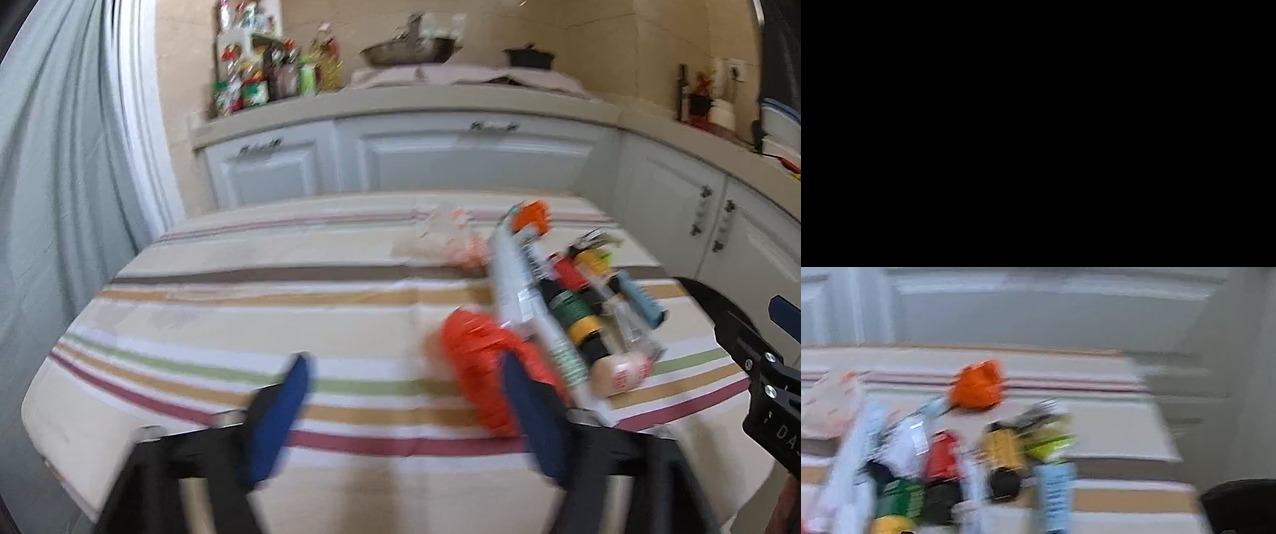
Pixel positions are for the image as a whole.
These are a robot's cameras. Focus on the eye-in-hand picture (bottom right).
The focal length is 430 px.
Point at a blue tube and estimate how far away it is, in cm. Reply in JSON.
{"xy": [1054, 496], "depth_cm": 24.1}
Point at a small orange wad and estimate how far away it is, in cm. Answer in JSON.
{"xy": [978, 387], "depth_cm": 34.2}
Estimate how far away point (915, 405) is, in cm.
36.2
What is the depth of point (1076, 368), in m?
0.457
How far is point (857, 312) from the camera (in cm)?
75.0
